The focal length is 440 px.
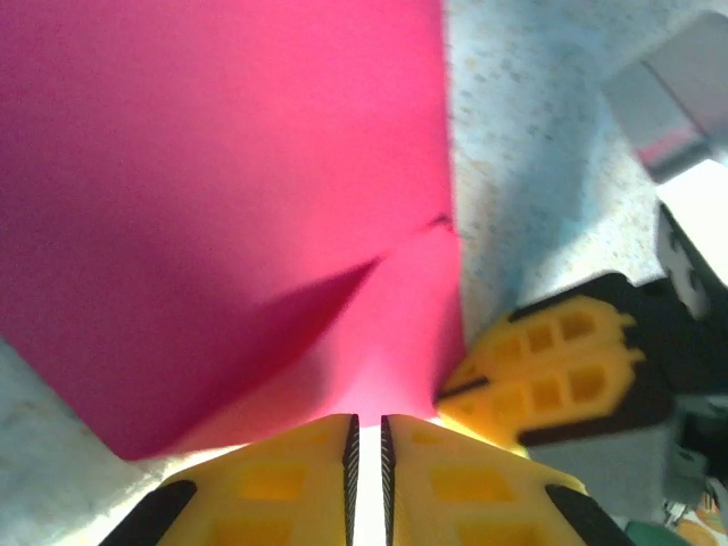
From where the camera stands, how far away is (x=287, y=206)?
3.39 inches

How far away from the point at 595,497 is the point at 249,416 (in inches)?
4.00

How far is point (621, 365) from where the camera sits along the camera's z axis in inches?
4.48

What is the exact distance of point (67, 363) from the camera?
6.9 centimetres

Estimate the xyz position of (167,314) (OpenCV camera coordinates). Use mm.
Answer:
(-34, 7, 77)

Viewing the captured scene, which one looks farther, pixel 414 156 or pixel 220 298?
pixel 414 156

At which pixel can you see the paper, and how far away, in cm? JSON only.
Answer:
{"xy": [228, 205], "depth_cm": 7.8}

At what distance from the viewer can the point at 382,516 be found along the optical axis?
15.5 centimetres

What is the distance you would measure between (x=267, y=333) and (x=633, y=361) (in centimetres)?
9.2

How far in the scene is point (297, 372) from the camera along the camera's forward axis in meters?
0.10

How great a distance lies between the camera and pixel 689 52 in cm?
8.2

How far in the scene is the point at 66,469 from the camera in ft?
0.24

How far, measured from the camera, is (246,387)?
0.09 metres

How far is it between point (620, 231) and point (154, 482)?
0.745 ft

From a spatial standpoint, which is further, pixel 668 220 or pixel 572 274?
pixel 572 274

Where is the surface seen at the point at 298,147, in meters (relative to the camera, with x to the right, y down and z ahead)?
(-0.012, -0.024, 0.084)

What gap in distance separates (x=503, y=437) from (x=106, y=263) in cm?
10.8

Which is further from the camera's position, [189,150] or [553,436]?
[553,436]
